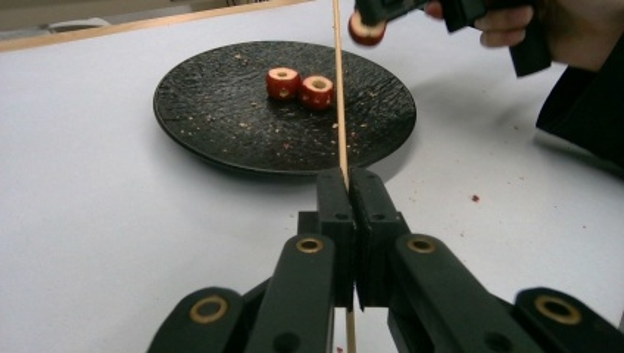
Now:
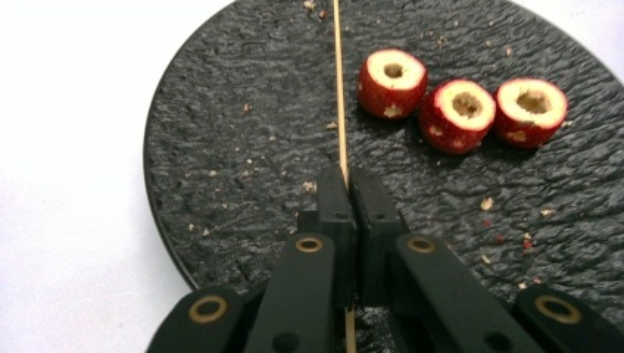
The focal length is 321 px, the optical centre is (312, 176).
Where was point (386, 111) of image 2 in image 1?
[280, 92]
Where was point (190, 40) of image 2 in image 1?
[173, 69]
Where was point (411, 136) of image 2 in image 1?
[296, 106]
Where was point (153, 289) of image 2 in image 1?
[159, 173]
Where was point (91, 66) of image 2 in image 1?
[108, 92]
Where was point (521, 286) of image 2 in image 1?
[348, 146]
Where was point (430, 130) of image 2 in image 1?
[303, 97]
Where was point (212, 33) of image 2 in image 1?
[184, 67]
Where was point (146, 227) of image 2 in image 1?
[152, 152]
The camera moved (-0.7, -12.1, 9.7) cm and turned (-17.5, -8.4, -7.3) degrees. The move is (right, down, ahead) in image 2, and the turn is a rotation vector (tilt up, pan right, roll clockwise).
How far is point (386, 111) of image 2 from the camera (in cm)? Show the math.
Same point in image 1: (280, 92)
Lens distortion: small
Corrected for the turn = (280, 92) rotated by (17.5, 8.4, 7.3) degrees = (346, -26)
Parallax in y = -26 − 111 = -137 px
Pixels from centre = -26 − 176 = -202 px
Depth = (focal length × move down − pixels from centre × move ahead) ÷ parallax = (321 × (-12.1) − (-202) × 9.7) ÷ (-137) = (-3884.1 − (-1959.4)) ÷ (-137) = -1924.7 ÷ (-137) = 14.0 cm
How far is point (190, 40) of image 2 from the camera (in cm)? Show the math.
Same point in image 1: (173, 69)
Lens distortion: small
Corrected for the turn = (173, 69) rotated by (17.5, 8.4, 7.3) degrees = (230, -64)
Parallax in y = -64 − 40 = -104 px
Pixels from centre = -64 − 176 = -240 px
Depth = (focal length × move down − pixels from centre × move ahead) ÷ parallax = (321 × (-12.1) − (-240) × 9.7) ÷ (-104) = (-3884.1 − (-2328)) ÷ (-104) = -1556.1 ÷ (-104) = 15.0 cm
